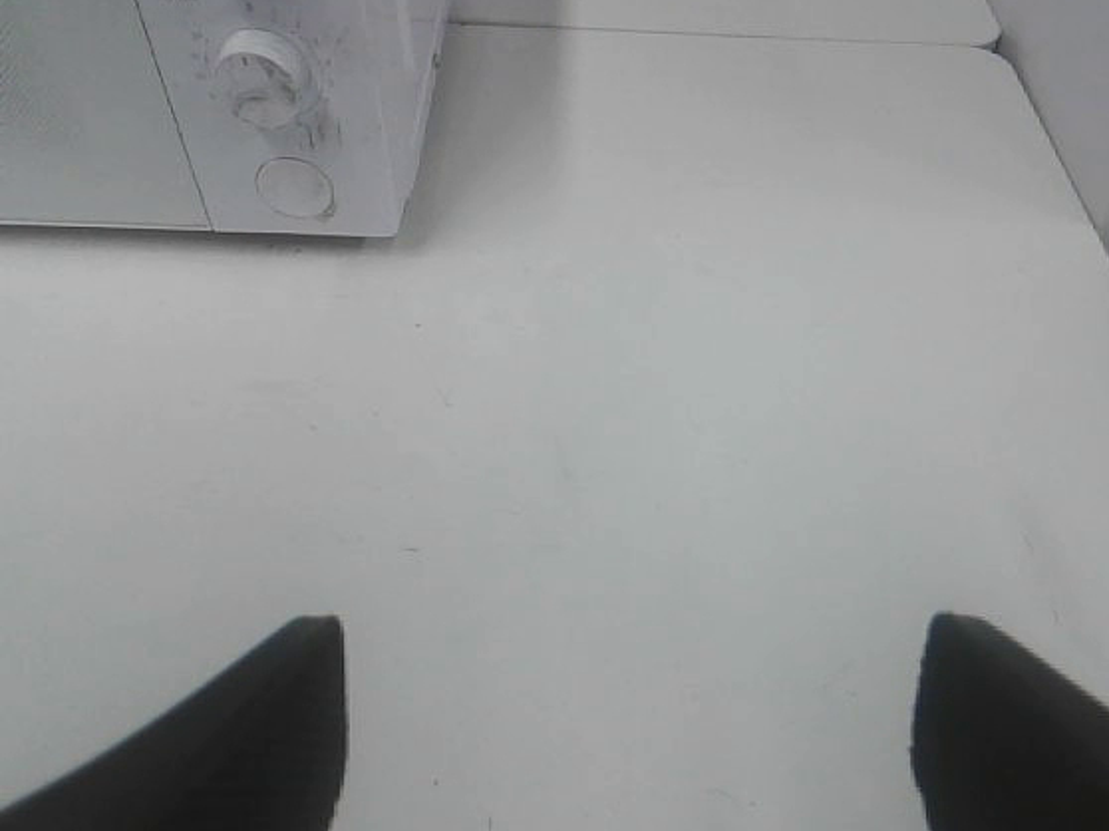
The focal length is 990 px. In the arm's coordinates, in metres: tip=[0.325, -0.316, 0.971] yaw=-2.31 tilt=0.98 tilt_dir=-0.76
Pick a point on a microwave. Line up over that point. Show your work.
Microwave: at (221, 130)
Where the gripper would land: below the picture
Error right in the picture ~ -0.177 m
Error up in the picture ~ 0.332 m
Picture right, in the arm's axes = (cos(yaw), sin(yaw)) = (cos(-2.31), sin(-2.31)) = (-0.674, -0.739)
Picture up, in the arm's axes = (-sin(yaw), cos(yaw)) = (0.739, -0.674)
Move = error right * picture right + error up * picture up = -0.177 * (-0.674, -0.739) + 0.332 * (0.739, -0.674) = (0.365, -0.093) m
New position = tip + move = (0.325, -0.316) + (0.365, -0.093) = (0.690, -0.409) m
Length of the move = sqrt(0.365**2 + (-0.093)**2) = 0.377 m
Lined up before moving (within 0.02 m)? 0.377 >= 0.02, so no
